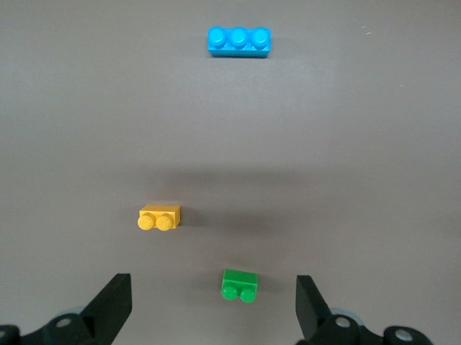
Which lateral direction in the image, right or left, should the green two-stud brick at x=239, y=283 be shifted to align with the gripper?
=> left
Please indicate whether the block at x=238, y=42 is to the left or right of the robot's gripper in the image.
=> right
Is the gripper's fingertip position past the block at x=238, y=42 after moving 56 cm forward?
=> yes
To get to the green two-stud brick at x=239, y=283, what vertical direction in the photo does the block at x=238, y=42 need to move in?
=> down
